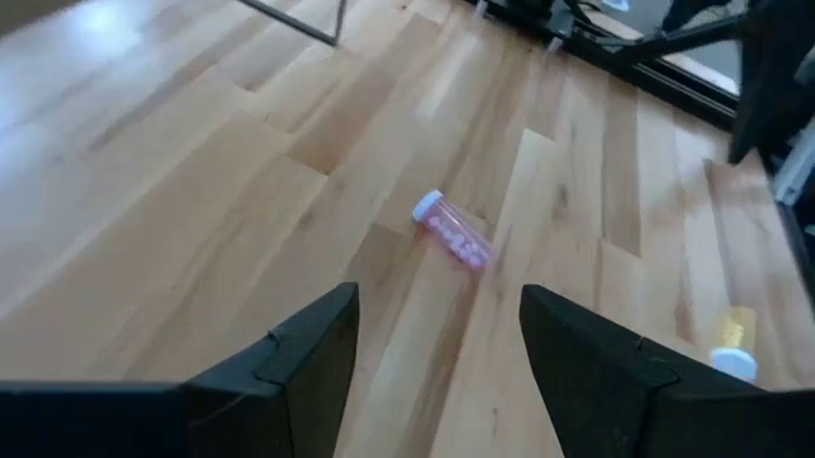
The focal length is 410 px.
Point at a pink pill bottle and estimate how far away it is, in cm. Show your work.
Pixel: (437, 214)
Opposite edges: (421, 199), (486, 264)
Size in pixels = √((486 - 421)² + (264 - 199)²) = 92 px
True size ≈ 6.6 cm
Distance = focal length · true size / size in pixels = 410 · 6.6 / 92 = 29.4 cm
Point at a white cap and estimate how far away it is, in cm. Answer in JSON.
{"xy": [731, 360], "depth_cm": 30.1}
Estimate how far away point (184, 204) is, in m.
0.262
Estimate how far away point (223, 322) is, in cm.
22.9
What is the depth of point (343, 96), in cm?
36.3
